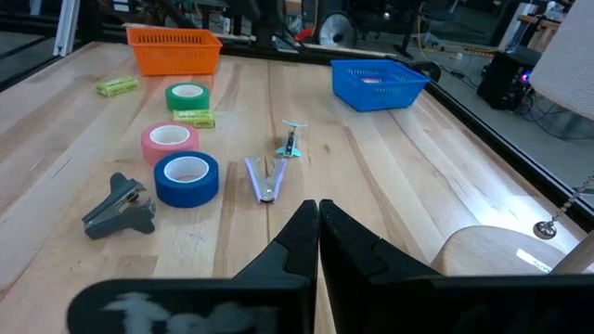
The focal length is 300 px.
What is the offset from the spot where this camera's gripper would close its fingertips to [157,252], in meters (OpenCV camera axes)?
(-0.121, 0.051, 0.132)

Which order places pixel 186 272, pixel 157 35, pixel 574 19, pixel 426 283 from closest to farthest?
pixel 426 283 → pixel 574 19 → pixel 186 272 → pixel 157 35

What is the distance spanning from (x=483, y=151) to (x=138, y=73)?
58.1cm

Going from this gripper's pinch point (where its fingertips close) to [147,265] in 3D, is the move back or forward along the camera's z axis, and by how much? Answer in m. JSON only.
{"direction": "forward", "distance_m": 0.122}

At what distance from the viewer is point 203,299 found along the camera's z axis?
0.04 metres

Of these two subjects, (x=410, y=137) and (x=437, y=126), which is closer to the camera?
(x=410, y=137)

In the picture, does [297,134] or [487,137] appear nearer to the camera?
[297,134]

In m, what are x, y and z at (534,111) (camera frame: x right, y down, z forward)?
(2.408, -0.547, 2.999)

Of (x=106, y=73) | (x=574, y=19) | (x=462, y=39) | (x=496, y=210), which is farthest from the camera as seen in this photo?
(x=462, y=39)

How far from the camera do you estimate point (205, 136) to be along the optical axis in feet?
1.28

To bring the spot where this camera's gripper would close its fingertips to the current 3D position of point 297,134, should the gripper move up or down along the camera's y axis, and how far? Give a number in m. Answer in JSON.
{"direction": "up", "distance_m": 0.064}

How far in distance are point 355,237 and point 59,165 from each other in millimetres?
349

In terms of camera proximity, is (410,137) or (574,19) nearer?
(574,19)

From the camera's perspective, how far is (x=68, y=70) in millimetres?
496

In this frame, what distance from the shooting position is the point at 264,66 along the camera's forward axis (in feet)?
2.12

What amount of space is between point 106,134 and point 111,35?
1.308 ft

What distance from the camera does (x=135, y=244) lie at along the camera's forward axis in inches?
9.65

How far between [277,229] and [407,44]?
4.20m

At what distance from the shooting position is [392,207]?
12.82 inches

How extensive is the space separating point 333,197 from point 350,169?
0.06 m

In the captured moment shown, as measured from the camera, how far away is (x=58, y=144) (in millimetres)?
337

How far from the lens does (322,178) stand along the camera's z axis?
0.35m

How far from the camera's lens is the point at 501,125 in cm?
268.6

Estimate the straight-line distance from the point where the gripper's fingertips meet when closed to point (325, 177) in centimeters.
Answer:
24.5

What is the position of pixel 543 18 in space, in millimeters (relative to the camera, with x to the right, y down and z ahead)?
(2525, -1502, 3030)

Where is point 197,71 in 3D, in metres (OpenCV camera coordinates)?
(-0.178, -0.173, 0.551)

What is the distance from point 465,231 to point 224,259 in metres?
0.21
